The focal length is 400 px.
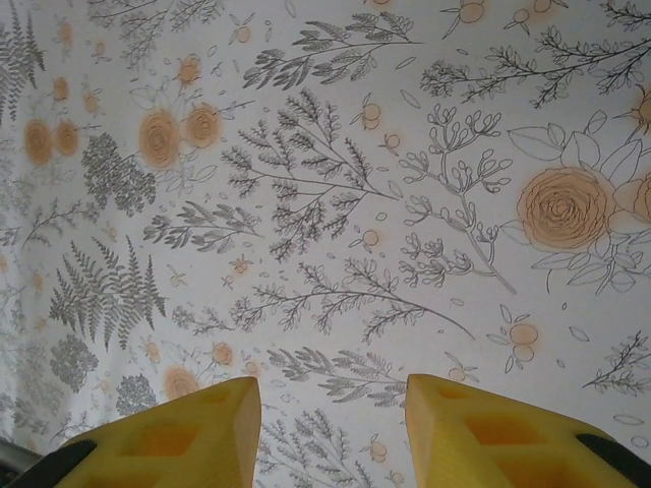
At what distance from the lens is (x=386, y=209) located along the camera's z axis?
22.2cm

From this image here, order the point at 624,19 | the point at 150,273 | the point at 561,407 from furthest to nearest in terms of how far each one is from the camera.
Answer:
the point at 150,273 > the point at 561,407 > the point at 624,19

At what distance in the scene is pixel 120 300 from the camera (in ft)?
1.079

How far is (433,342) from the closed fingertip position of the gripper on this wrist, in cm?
14.2

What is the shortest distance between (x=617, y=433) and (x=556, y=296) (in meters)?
0.071

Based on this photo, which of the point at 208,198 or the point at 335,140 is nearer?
the point at 335,140

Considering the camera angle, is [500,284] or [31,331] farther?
[31,331]

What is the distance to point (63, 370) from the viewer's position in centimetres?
38.1

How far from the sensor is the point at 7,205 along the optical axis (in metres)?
0.380

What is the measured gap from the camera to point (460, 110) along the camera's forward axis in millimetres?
198

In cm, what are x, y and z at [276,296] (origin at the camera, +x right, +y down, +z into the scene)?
(-3.4, 3.5, 26.2)

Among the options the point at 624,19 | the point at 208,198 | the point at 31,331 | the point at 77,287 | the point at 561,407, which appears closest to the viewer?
the point at 624,19

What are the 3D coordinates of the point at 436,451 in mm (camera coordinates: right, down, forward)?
(19, 37, 70)

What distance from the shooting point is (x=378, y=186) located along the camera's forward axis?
8.72 inches

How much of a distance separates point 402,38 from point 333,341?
17.7 centimetres

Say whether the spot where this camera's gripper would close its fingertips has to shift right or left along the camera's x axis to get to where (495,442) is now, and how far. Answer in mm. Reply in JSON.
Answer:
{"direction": "right", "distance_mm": 30}

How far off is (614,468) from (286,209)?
0.212 m

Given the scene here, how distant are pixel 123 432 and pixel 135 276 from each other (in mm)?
278

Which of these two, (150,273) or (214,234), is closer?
(214,234)

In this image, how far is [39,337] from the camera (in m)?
0.389

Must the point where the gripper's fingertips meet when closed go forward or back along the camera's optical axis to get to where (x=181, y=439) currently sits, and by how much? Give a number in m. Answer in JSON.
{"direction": "back", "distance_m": 0.022}

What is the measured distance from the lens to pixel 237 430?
73 millimetres

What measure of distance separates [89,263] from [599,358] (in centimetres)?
37.1

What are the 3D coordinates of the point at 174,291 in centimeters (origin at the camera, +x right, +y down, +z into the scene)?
(-11.7, 3.6, 30.1)

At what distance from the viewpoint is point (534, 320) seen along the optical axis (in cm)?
19.8

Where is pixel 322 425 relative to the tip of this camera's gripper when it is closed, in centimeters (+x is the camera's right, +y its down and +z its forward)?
(-0.5, 8.4, 16.7)

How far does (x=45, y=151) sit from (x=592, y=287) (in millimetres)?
417
